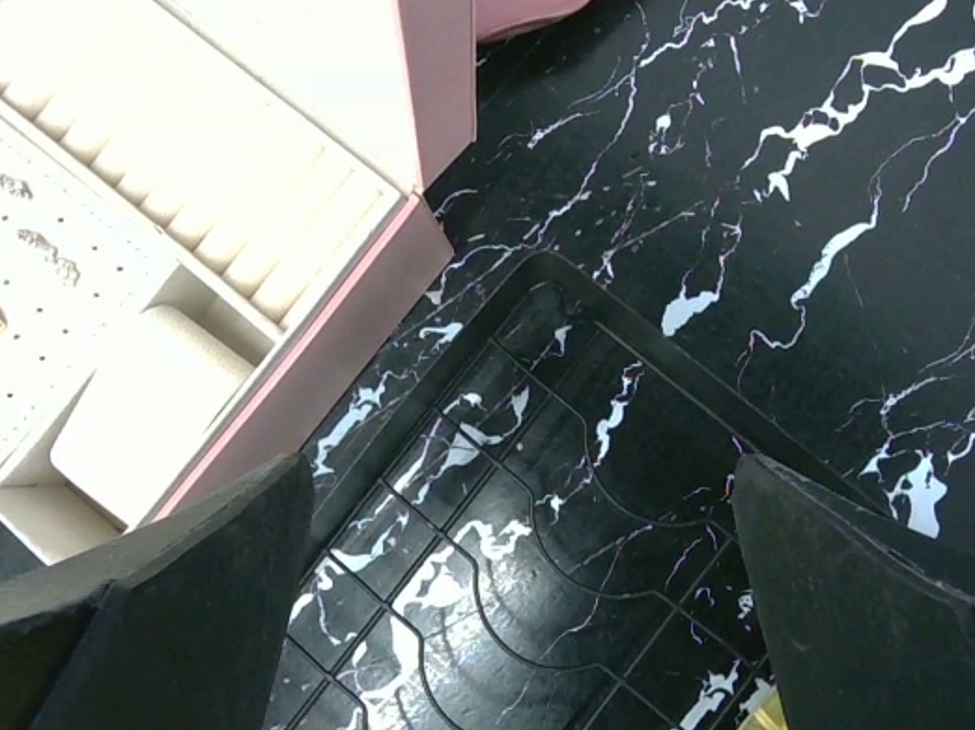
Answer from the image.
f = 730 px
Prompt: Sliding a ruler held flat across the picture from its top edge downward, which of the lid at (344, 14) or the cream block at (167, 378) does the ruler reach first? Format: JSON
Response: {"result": "the lid"}

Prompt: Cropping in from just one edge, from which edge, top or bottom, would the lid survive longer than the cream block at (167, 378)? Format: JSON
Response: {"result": "bottom"}

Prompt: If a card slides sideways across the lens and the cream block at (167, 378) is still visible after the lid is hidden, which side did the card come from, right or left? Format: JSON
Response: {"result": "right"}

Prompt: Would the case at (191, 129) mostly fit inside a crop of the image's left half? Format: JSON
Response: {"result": "yes"}

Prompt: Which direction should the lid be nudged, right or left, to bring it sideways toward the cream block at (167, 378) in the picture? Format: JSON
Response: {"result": "left"}

